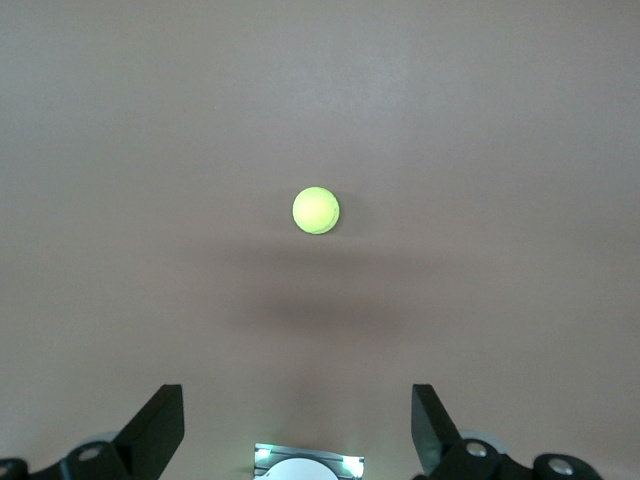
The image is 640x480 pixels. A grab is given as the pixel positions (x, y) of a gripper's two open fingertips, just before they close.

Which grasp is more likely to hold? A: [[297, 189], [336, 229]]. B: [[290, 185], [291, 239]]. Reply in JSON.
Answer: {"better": "A", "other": "slips"}

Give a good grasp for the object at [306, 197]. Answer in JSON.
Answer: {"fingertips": [[291, 194], [342, 224]]}

